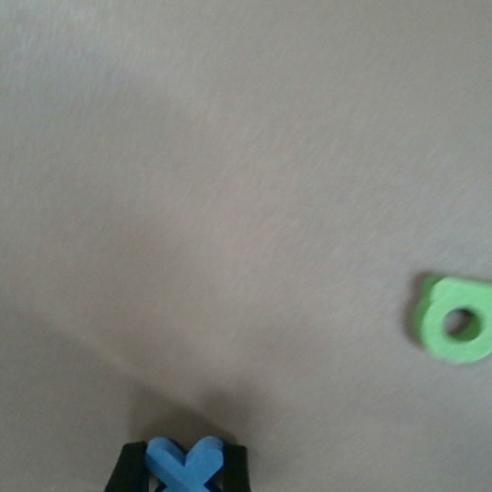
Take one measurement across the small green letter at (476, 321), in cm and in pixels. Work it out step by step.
Physical size: about 2.4 cm
Edge pixels: (470, 361), (484, 281)
Apparent size = sqrt((484 - 470)^2 + (361 - 281)^2) = 81 px
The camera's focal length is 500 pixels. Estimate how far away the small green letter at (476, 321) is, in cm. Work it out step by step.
Depth = focal length * physical size / apparent size = 500 * 2.4 / 81 = 14.8 cm
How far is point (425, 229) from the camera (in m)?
0.14
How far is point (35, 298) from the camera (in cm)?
14.9
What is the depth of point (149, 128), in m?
0.14
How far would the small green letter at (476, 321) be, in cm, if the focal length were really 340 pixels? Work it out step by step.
Depth = focal length * physical size / apparent size = 340 * 2.4 / 81 = 10.1 cm
